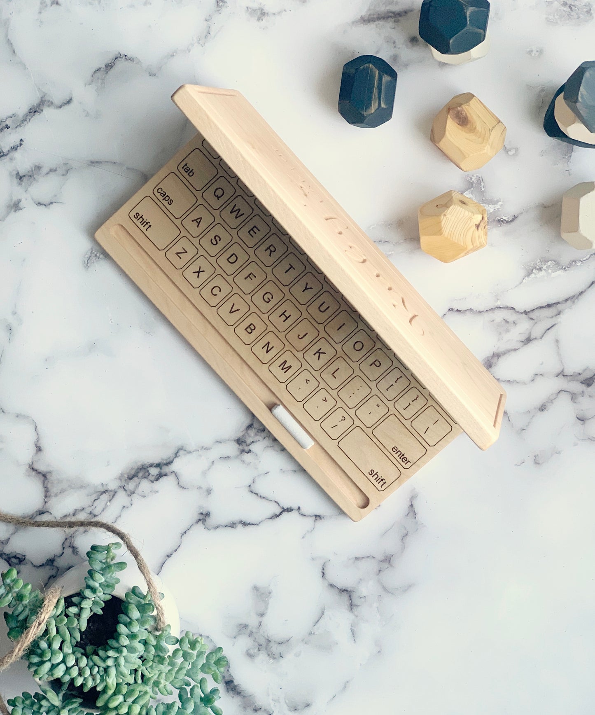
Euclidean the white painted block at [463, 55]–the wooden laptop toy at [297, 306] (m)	0.200
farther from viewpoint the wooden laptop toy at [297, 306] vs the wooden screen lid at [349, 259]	wooden laptop toy
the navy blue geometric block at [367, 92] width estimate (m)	0.036
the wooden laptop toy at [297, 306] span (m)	0.304
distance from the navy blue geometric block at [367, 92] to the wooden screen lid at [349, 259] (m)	0.129
